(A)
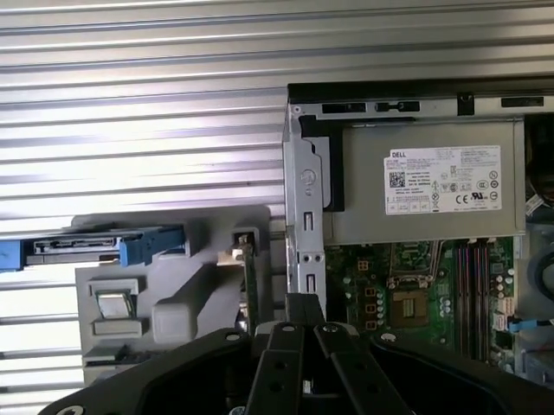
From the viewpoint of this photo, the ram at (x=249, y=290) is 305 millimeters away.
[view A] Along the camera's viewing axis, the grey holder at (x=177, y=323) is 237 millimeters out.
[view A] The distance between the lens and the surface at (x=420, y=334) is 374 millimeters.
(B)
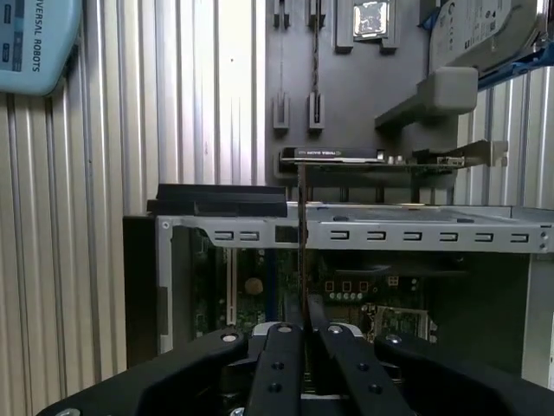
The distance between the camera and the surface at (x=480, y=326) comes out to 276 millimeters.
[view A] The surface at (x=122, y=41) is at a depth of 367 millimeters.
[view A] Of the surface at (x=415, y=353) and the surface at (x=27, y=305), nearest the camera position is the surface at (x=415, y=353).
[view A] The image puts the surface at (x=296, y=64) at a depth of 369 millimeters.
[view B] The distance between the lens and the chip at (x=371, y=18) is 341 millimeters.
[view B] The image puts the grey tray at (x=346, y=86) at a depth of 353 millimeters.
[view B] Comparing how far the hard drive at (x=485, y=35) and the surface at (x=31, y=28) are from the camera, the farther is the surface at (x=31, y=28).
